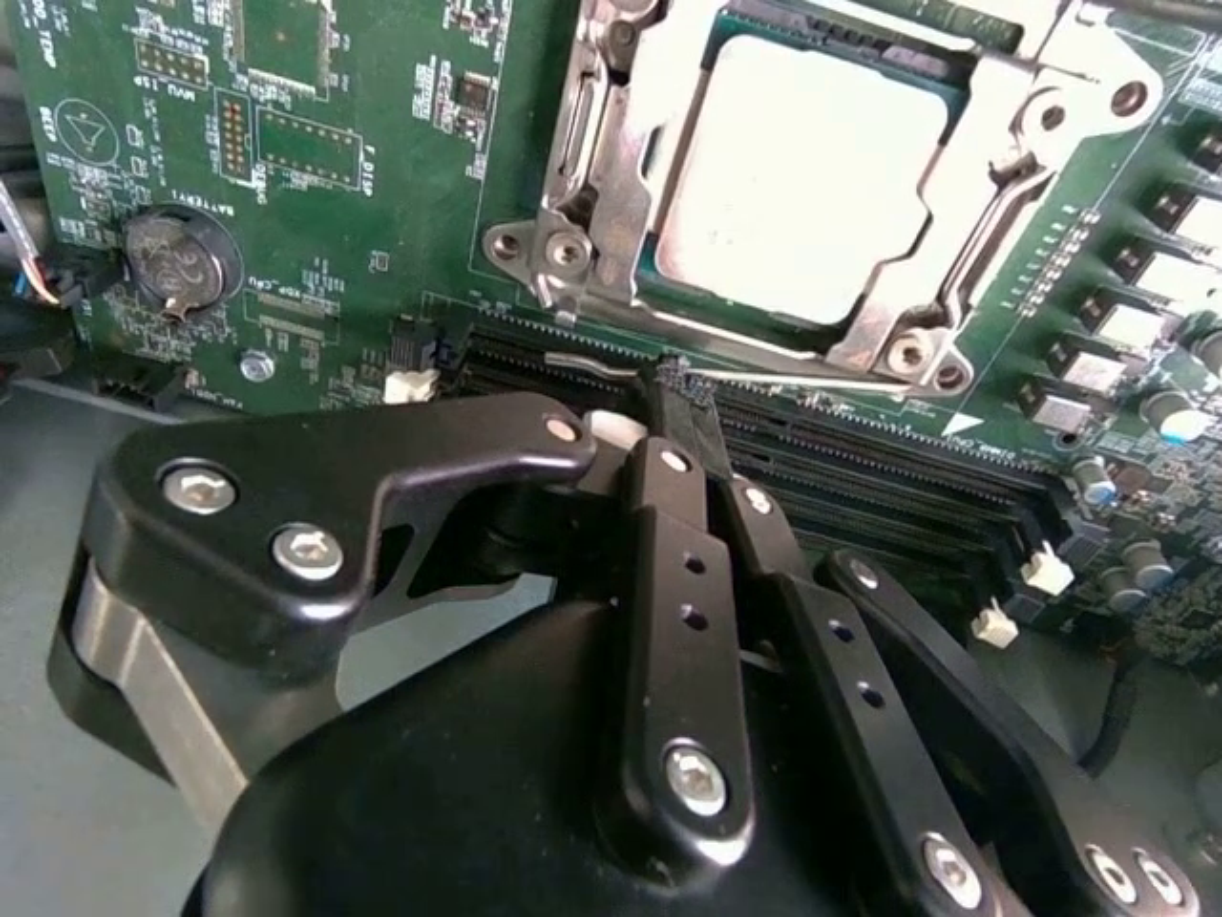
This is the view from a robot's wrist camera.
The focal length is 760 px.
<question>If the fingers spread to 100 millimeters, is the cpu at [802, 172] too wide for them?
Options: No | Yes</question>
<answer>No</answer>
<question>Which side of the image would the cpu at [802, 172] move toward on its way to the cover at [608, 182], the left or the right?
Options: right | left</question>
<answer>left</answer>
